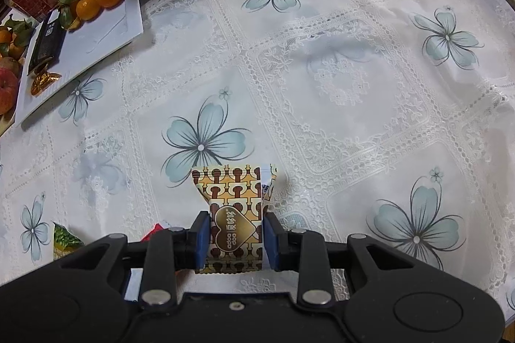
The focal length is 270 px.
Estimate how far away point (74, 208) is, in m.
0.25
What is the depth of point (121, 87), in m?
0.27
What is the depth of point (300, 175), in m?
0.20
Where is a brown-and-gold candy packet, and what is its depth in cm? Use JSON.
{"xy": [236, 193], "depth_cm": 14.8}
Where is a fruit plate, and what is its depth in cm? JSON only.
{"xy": [116, 26], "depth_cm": 30.4}
